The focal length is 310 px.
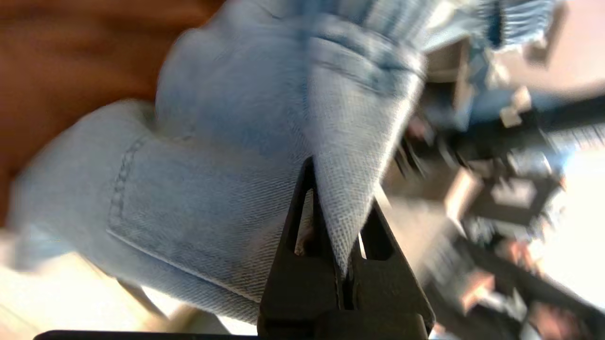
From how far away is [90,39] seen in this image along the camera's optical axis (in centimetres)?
28.1

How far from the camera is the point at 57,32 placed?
261 mm

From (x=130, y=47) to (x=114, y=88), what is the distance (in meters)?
0.043

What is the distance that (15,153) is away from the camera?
24.4 centimetres

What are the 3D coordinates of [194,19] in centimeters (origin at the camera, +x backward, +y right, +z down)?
(-31.5, -11.3, -15.8)

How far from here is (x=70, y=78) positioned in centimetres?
27.3

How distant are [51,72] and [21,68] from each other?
1.9 cm

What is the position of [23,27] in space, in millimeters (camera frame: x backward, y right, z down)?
(-243, -222, -115)

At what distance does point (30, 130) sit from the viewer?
0.250m

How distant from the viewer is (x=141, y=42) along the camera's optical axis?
11.90 inches

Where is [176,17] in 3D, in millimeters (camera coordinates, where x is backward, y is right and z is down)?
(-307, -128, -156)

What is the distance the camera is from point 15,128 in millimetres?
241

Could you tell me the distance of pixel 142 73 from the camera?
12.15 inches

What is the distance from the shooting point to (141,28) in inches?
11.69

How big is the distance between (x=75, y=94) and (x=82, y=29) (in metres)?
0.058
